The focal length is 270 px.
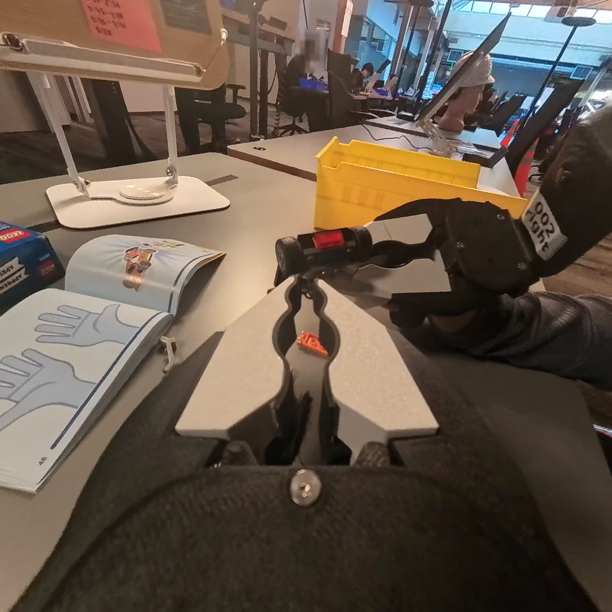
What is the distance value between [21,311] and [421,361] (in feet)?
0.91

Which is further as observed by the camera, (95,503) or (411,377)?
(411,377)

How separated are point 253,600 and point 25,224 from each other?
460mm

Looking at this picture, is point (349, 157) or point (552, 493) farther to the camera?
point (349, 157)

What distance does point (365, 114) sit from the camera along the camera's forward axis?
5.953 feet

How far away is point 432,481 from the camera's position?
0.167 ft

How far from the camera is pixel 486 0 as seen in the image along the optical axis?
4.53m

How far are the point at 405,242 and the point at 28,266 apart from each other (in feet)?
1.03

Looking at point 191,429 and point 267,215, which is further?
point 267,215

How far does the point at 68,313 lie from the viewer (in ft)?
0.68

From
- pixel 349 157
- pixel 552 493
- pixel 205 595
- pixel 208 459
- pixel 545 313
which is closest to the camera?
pixel 205 595

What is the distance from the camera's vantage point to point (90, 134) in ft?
10.07

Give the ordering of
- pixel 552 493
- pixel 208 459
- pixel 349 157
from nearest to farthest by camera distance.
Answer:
1. pixel 208 459
2. pixel 552 493
3. pixel 349 157

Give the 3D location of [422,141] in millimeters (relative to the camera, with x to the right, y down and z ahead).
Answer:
(564, -796, 1279)

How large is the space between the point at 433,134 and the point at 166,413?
1.32 m

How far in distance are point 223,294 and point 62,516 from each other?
0.19 meters

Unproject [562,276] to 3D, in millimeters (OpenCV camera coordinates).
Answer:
(1877, -213, 1920)

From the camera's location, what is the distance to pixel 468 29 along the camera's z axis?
195.41 inches

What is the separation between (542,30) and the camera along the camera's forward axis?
4314 mm

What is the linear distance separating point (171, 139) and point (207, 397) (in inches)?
19.93

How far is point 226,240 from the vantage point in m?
0.36

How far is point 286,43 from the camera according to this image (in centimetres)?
233.0

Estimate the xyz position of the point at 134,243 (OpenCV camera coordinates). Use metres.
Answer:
(-0.174, -0.063, 0.272)
